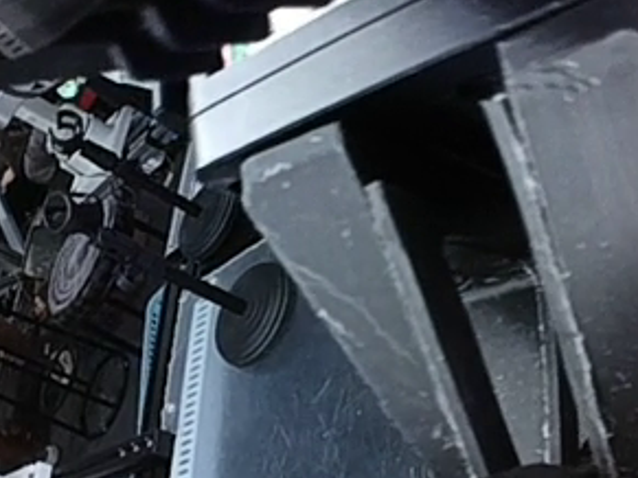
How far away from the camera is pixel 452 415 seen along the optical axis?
0.09 m

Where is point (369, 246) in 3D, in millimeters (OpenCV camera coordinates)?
(6, 1, 91)

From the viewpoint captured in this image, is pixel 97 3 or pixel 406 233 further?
pixel 406 233

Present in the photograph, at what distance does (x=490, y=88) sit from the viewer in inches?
3.54

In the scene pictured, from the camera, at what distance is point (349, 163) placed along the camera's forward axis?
90 millimetres

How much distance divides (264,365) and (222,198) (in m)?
0.26

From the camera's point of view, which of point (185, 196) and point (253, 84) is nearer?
point (253, 84)

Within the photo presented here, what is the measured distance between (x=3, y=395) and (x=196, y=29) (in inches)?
128.52

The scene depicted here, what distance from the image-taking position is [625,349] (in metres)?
0.08

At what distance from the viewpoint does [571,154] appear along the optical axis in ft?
0.24

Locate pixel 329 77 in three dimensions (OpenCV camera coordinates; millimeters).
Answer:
(1, -20, 93)

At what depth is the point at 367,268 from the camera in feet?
0.30

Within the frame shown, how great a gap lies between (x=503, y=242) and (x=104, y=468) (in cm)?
81.4

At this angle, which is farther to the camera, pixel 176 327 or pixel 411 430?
pixel 176 327

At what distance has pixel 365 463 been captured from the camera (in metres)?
0.56

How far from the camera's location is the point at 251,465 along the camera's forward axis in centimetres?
65.9

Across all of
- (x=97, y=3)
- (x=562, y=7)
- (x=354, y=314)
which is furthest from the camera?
(x=354, y=314)

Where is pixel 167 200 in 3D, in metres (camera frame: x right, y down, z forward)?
(-0.187, -0.047, 0.917)

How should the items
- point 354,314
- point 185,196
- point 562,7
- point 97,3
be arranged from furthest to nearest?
1. point 185,196
2. point 354,314
3. point 562,7
4. point 97,3

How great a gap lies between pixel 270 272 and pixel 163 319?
0.809 feet

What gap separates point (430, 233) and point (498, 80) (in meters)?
0.02

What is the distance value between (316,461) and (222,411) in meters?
0.17

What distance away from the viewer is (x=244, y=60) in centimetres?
10.4
